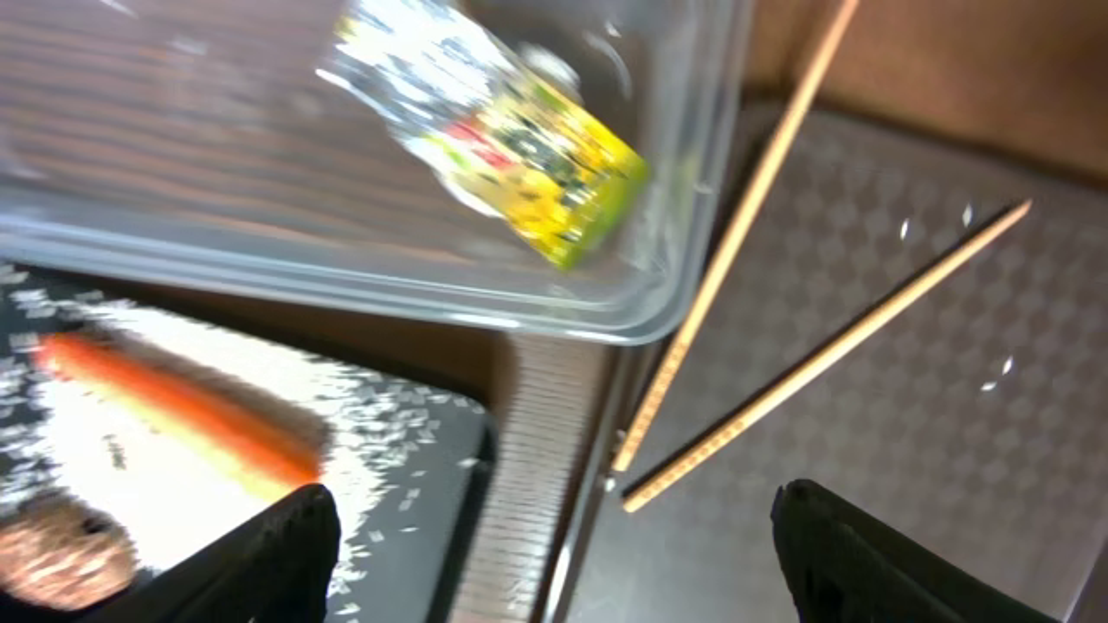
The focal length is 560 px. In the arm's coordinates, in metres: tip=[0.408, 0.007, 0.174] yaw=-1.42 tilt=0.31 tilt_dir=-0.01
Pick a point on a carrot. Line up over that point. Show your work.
Carrot: at (220, 431)
Spot straight below the gripper: (536, 328)
Error right in the picture ≈ -0.142 m
Error up in the picture ≈ -0.044 m
Picture right, in the arm's axes = (cos(yaw), sin(yaw)) = (cos(-1.42), sin(-1.42)) = (0.150, -0.989)
Picture up, in the arm's axes = (-sin(yaw), cos(yaw)) = (0.989, 0.150)
Move = error right · picture right + error up · picture up = -0.142 · (0.150, -0.989) + (-0.044) · (0.989, 0.150) = (-0.065, 0.134) m
Target = tip + move = (0.408, 0.007) + (-0.065, 0.134) = (0.343, 0.141) m
Distance to move = √((-0.065)² + 0.134²) = 0.149 m
Already lined up (within 0.02 m)? 0.149 ≥ 0.02, so no
